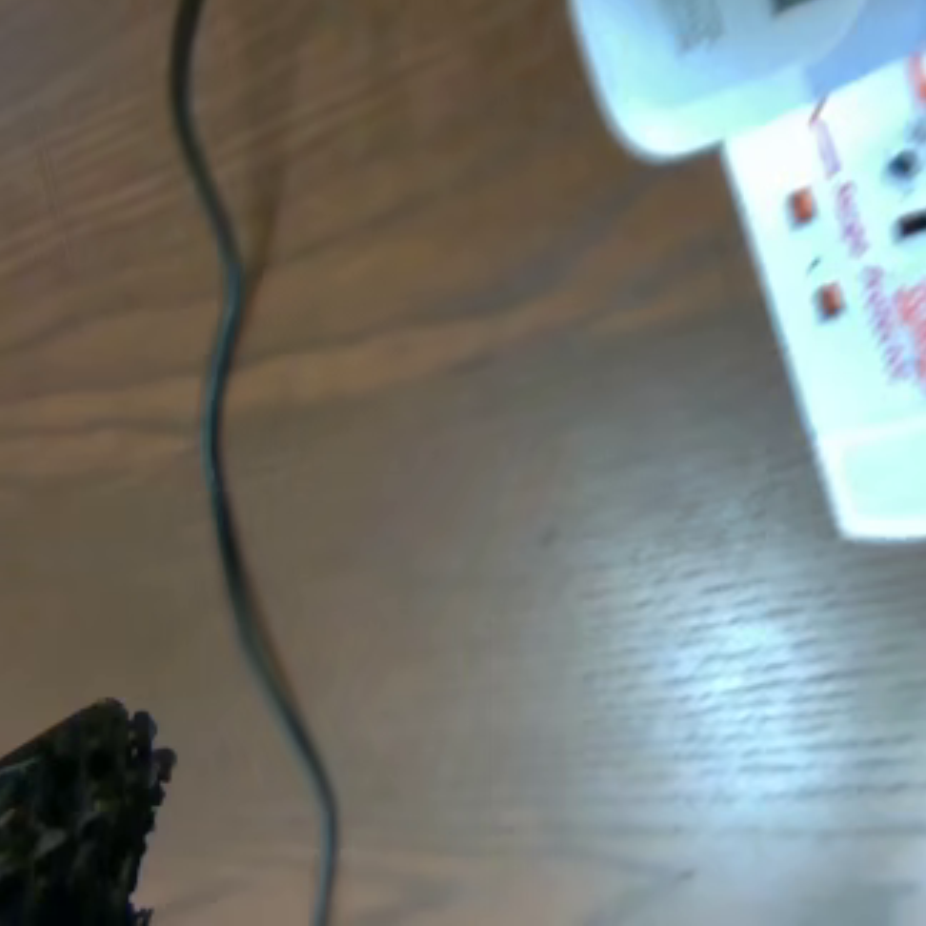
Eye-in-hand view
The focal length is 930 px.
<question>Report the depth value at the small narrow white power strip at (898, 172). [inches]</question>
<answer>7.8</answer>
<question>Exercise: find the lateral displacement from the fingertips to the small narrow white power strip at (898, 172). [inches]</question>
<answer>2.7 right</answer>
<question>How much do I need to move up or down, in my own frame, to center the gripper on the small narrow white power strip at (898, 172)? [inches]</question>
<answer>1.4 up</answer>
